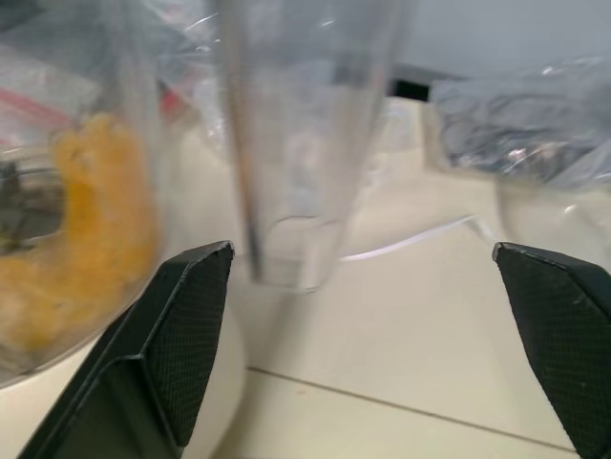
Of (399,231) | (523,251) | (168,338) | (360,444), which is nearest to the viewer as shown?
(168,338)

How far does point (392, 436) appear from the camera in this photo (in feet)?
0.784

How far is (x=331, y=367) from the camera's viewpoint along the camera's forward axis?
0.264 metres

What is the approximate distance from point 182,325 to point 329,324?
225 mm

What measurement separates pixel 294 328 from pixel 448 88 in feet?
1.174

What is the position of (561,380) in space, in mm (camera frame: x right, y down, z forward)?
(51, 29, 74)

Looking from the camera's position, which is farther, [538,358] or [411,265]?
[411,265]

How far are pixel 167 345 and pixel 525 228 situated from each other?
37.8 centimetres

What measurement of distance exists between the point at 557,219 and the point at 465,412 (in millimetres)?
221

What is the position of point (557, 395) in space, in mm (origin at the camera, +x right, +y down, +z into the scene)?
(51, 33, 75)

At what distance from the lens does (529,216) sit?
1.196 ft

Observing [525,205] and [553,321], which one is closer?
[553,321]

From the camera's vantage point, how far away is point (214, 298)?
8.7 centimetres

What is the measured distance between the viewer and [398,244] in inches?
13.17

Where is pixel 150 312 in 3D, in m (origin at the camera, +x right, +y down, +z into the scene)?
(-0.026, 0.014, 0.064)

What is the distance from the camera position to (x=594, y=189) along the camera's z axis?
1.130 feet

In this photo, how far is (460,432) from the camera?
0.792 ft

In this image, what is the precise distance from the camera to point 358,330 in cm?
28.3

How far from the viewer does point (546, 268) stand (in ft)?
0.259

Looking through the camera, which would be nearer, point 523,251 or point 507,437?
point 523,251

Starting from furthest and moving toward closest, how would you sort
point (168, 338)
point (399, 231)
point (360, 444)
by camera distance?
1. point (399, 231)
2. point (360, 444)
3. point (168, 338)

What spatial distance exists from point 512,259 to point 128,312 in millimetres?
87
